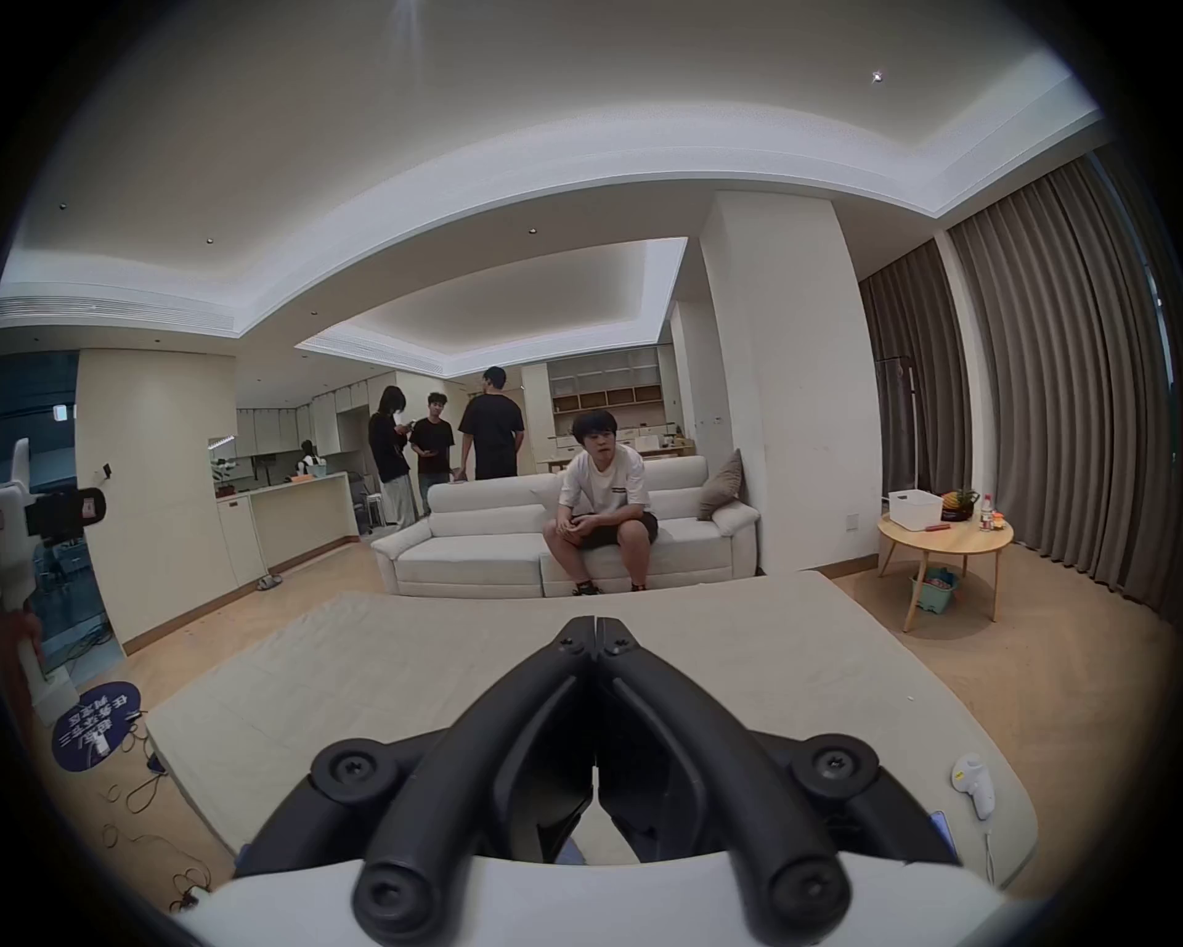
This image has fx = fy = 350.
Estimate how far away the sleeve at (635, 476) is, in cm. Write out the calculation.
True size ≈ 28.0 cm
Edge pixels: (633, 451), (638, 504)
Size in pixels = √((638 - 633)² + (504 - 451)²) = 53 px
Depth = focal length · true size / size in pixels = 350 · 28.0 / 53 = 184.9 cm
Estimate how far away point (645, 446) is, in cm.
414.3
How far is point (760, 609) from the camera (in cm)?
88.8
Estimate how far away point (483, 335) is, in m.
4.95
